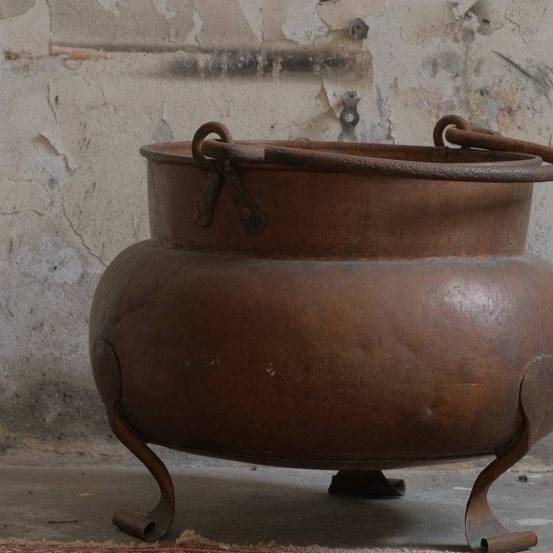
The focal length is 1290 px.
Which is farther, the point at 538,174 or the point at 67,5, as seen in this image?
the point at 67,5

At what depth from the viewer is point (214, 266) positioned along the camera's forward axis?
266cm

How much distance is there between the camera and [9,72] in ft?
11.2

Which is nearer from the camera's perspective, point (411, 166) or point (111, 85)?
point (411, 166)

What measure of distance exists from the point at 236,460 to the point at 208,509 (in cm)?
44

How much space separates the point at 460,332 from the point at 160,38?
51.2 inches

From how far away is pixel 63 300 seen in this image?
3.49 m

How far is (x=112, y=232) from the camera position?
346 cm

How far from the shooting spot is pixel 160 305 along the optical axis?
268 cm

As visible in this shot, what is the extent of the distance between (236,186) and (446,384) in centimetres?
58

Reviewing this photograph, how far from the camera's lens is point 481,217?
106 inches

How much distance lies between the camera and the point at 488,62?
3.43 meters

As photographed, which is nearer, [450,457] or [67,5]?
[450,457]

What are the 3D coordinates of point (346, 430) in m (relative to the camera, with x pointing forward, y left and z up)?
(2.57, -0.14, -0.30)

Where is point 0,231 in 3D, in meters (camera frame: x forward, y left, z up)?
(3.46, 0.74, 0.12)

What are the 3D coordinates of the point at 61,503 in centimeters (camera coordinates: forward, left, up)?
(316, 52, -55)

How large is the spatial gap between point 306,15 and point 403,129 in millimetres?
396

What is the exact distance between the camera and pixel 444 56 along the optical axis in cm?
342

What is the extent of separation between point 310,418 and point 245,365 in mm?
166

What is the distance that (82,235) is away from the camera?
347 centimetres

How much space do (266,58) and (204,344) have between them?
1091mm
